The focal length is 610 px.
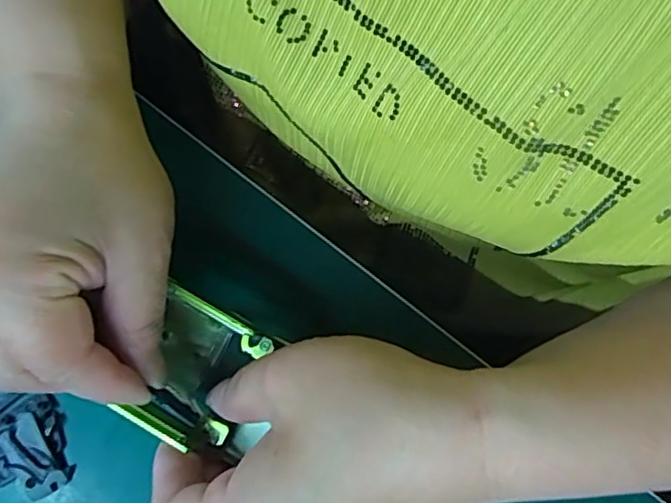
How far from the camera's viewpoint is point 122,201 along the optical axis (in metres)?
0.224

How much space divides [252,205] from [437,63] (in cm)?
14.7

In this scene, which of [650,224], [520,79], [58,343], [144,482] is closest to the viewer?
[520,79]

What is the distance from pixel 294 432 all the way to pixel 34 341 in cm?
8.8

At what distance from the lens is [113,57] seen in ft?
0.825

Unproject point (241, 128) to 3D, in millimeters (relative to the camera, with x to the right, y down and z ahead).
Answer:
(-52, -72, 353)

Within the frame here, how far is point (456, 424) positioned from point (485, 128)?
0.094 meters

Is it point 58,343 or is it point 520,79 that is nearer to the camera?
point 520,79

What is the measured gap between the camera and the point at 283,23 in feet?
0.648

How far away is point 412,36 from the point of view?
180 millimetres

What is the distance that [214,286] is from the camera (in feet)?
0.968

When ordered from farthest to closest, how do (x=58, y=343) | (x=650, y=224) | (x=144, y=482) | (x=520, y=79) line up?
(x=144, y=482)
(x=58, y=343)
(x=650, y=224)
(x=520, y=79)

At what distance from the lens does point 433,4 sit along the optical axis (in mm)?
172

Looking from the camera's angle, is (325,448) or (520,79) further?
(325,448)

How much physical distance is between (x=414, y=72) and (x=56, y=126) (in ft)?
0.413

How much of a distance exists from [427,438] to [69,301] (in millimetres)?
126

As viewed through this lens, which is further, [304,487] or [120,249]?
[120,249]

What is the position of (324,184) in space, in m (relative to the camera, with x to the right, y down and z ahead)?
(-0.004, -0.039, 0.346)

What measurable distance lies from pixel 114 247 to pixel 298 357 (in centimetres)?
7.5

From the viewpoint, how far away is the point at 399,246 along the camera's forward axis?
34.9 cm

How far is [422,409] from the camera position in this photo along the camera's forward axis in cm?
19.8

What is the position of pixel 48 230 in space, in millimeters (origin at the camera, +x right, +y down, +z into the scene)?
(-90, -8, 206)

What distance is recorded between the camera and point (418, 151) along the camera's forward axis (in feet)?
0.643
